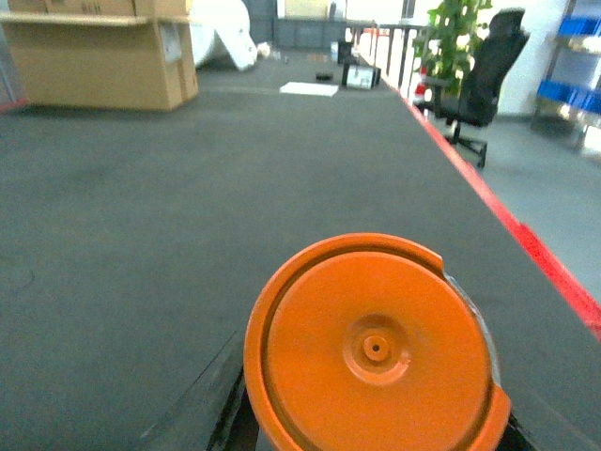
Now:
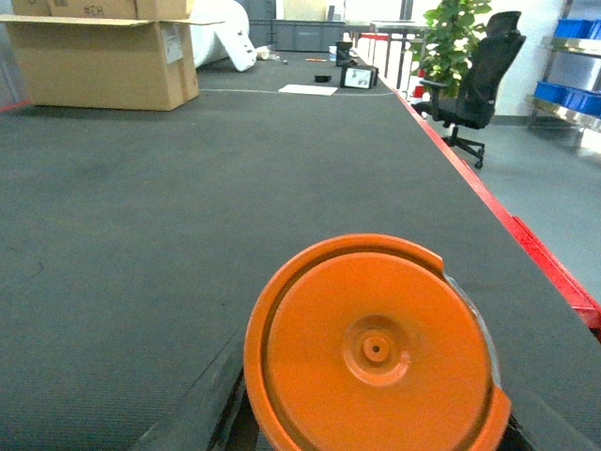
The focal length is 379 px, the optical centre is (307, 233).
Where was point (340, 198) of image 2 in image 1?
[342, 203]
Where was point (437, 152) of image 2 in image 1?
[441, 154]
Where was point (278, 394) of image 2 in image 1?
moved
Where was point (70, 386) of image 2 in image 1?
[61, 408]
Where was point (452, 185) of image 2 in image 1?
[457, 189]
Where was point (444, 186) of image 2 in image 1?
[449, 190]
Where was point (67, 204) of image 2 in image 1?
[62, 209]
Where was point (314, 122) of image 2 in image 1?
[315, 123]
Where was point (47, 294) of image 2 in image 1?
[39, 306]
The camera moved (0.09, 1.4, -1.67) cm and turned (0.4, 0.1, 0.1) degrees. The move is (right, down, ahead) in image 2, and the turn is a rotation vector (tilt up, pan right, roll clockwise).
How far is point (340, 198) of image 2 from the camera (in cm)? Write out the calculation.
Same point in image 1: (342, 203)
Lens distortion: small
Without the rotation = (342, 203) rotated by (-0.4, -0.1, -0.1) degrees = (341, 206)
Disparity in y = 206 - 198 = 8 px, too small to triangulate
Depth ≈ 67.1 cm
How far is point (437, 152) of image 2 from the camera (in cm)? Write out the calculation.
Same point in image 1: (441, 154)
Lens distortion: small
Without the rotation = (441, 154) rotated by (-0.4, -0.1, -0.1) degrees = (440, 157)
Disparity in y = 157 - 152 = 5 px, too small to triangulate
Depth ≈ 90.6 cm
